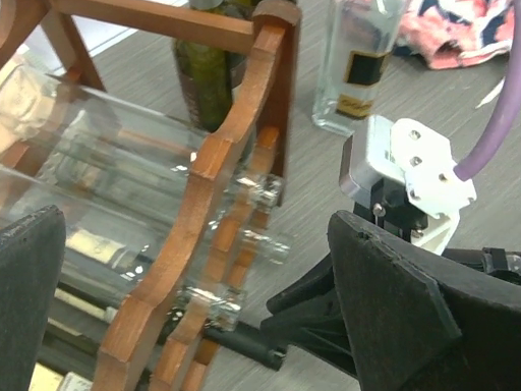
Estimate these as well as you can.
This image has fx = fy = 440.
is the rack at [42, 3] too far away for the fingertips if they can only reach 200 mm?
Yep

To place the wine bottle at [210, 67] at the rack at [42, 3], which direction across the image would it travel, left or right?
Left

Judging by the image, which way, down or up, should the rack at [42, 3] go to reach the wine bottle at [210, 67]?
Down

Would a 100 mm advance along the gripper axis leave the fingertips short of the level of the wine bottle at [210, 67]?
Yep

